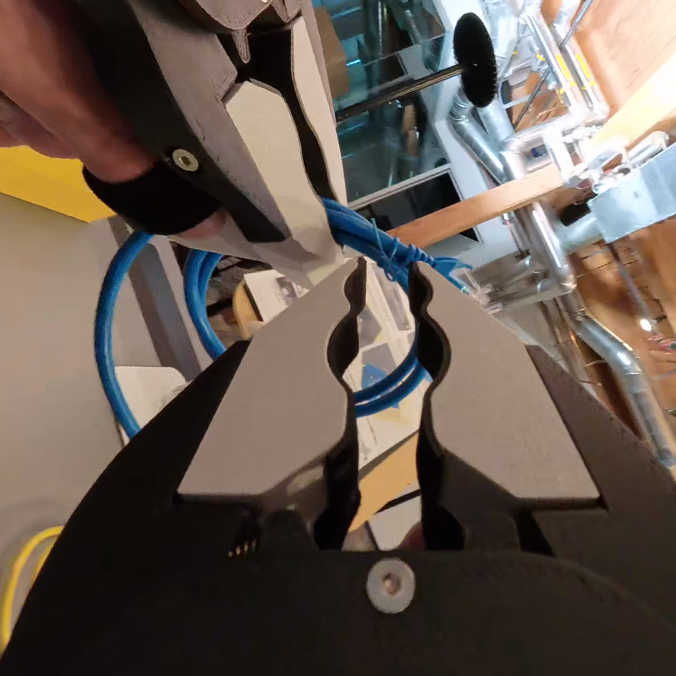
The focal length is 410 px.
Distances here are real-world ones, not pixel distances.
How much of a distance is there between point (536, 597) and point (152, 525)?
0.173 feet

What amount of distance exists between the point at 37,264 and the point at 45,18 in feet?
1.501

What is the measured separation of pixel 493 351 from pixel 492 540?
4.3 centimetres

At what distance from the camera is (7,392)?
38.0 centimetres

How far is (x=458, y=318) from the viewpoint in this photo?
100 mm

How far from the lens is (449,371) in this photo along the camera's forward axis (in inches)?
3.36

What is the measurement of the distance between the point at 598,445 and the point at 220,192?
0.099 meters

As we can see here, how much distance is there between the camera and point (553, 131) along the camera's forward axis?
2.523 meters

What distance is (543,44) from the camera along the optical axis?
2.570 meters

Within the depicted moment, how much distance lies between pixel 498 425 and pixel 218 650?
5.2 cm

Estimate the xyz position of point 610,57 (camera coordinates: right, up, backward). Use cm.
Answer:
(209.8, 215.9, -272.6)

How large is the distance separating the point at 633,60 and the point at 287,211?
381.0cm

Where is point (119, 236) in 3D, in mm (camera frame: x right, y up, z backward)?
(-317, 156, -646)

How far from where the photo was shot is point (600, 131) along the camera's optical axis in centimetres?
245.6

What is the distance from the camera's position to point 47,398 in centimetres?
41.4

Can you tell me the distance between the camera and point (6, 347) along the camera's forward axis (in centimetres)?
39.4

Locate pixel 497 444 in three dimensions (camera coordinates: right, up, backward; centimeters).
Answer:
(2.8, -1.8, -7.0)

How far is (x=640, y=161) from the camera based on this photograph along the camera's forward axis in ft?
7.070
